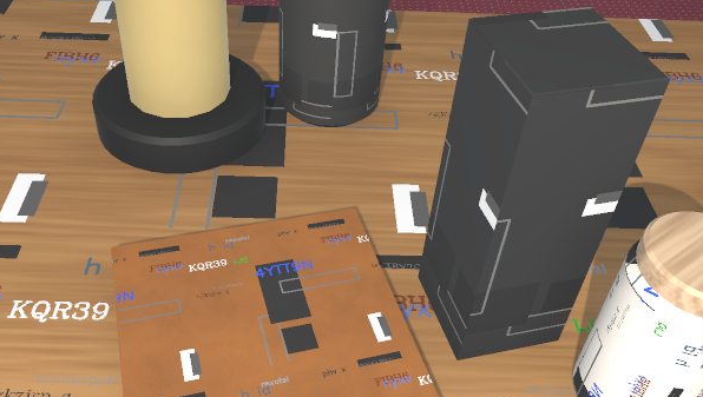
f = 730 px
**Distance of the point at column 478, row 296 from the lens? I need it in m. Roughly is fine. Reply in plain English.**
It's 0.40 m away.

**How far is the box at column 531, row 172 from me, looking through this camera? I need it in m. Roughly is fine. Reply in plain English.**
Around 0.35 m.

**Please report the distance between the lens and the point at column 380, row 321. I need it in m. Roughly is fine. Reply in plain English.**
The depth is 0.45 m.

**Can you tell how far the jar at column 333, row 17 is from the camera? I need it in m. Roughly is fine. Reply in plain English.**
About 0.53 m from the camera.

